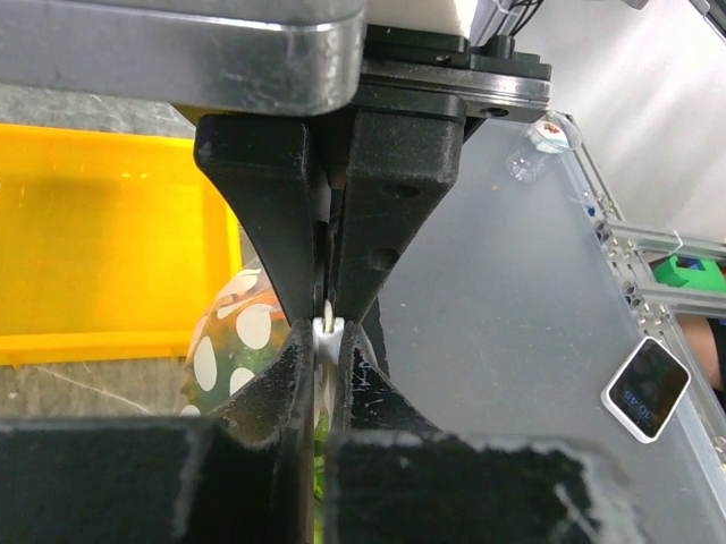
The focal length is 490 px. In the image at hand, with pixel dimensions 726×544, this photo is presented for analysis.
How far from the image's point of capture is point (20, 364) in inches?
16.06

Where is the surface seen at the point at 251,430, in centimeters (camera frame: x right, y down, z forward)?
(-1.7, 2.4, 7.3)

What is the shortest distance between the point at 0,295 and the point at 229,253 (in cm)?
21.0

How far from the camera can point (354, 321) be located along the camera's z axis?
0.15 m

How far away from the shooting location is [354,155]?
9.2cm

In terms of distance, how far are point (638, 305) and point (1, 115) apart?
86.2 centimetres

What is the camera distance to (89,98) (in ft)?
2.00

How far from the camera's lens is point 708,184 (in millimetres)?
1366

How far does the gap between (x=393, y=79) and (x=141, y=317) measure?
1.462ft

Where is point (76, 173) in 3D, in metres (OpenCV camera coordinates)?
(-0.314, -0.107, 0.527)

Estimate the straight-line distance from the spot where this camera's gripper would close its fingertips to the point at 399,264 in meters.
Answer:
0.47

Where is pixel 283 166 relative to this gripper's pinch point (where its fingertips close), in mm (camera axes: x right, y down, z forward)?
(-6, -38, -57)

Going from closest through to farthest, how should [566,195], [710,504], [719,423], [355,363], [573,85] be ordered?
[355,363] → [710,504] → [719,423] → [566,195] → [573,85]

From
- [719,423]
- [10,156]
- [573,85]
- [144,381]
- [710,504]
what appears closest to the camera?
[144,381]

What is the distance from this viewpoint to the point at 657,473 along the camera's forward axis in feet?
1.84

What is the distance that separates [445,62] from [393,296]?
0.49 meters

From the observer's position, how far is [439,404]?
0.52 m

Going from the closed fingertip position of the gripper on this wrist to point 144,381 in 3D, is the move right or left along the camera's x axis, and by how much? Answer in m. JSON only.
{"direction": "left", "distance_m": 0.190}

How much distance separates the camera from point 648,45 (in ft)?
3.27

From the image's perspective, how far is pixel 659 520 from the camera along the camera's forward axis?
0.53m

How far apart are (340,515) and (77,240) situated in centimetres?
54.9

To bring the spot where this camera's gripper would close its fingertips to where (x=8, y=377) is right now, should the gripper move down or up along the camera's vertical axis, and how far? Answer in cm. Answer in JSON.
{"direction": "down", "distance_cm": 7.2}

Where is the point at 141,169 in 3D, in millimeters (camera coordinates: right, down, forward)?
(-248, -115, 541)

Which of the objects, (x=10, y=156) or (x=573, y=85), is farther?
(x=573, y=85)

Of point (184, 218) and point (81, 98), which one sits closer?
point (184, 218)

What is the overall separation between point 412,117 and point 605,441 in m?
0.58

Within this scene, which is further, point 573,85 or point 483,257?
point 573,85
